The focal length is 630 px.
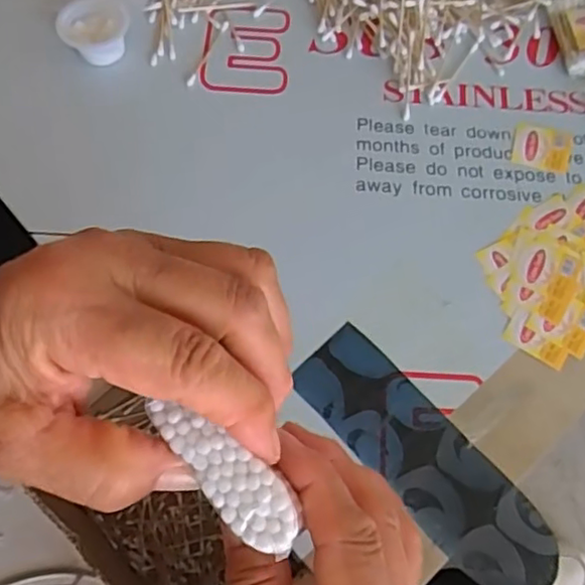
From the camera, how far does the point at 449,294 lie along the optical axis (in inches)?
17.25

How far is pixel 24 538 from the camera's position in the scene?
2.602 feet

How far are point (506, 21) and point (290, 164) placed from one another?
9.08 inches

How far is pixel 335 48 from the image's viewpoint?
1.723ft

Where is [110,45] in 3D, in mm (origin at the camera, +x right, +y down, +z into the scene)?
(-142, -192, 495)

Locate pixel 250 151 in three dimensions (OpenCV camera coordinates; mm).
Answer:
(-33, -110, 494)

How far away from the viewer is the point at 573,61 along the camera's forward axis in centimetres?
50.8

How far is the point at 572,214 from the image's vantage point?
0.463 metres

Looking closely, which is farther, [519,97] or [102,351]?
[519,97]

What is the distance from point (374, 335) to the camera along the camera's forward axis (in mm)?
426

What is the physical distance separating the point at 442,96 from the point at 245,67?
161 mm

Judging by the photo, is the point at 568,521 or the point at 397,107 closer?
the point at 397,107

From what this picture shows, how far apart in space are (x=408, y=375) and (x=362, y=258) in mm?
88

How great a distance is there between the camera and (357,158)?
19.02 inches

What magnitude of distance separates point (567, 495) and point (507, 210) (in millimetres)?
537

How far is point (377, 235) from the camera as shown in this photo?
455mm

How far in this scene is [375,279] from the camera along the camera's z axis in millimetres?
440

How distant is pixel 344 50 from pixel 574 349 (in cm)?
29.8

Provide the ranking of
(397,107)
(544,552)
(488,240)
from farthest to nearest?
(397,107) → (488,240) → (544,552)

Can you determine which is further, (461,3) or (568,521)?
(568,521)

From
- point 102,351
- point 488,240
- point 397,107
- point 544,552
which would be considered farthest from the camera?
point 397,107

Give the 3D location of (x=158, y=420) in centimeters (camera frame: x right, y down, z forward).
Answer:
(-4.0, 3.8, 19.0)

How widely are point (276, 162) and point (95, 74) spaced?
0.169 metres
